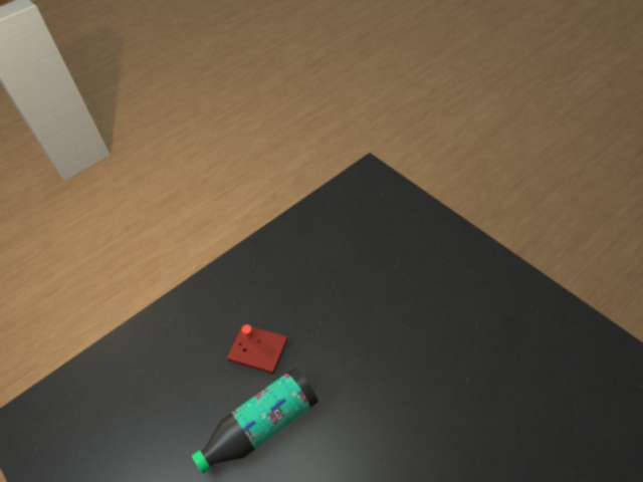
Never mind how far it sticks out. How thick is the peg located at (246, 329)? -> 15mm
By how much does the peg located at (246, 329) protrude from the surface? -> 22mm
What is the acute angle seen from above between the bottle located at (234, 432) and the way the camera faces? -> 57°
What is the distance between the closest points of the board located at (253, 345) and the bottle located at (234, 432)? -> 30mm
